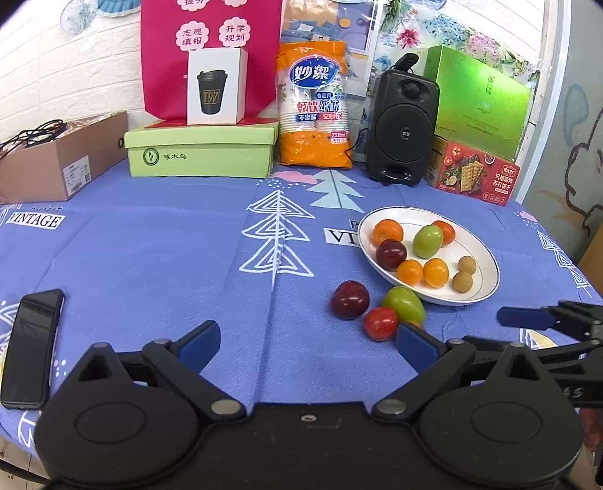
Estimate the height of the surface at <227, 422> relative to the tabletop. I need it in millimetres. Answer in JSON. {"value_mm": 136}
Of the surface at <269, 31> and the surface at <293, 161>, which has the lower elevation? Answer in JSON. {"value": "surface at <293, 161>"}
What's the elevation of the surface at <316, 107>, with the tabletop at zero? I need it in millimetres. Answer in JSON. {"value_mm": 123}
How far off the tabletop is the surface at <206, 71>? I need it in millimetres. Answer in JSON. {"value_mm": 184}
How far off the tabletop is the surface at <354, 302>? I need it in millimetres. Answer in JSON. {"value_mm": 17}
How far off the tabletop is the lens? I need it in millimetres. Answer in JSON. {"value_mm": 202}
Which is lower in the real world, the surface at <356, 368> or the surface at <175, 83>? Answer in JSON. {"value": "surface at <356, 368>"}
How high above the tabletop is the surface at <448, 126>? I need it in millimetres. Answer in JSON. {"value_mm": 142}
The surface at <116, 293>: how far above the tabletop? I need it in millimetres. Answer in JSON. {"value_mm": 0}
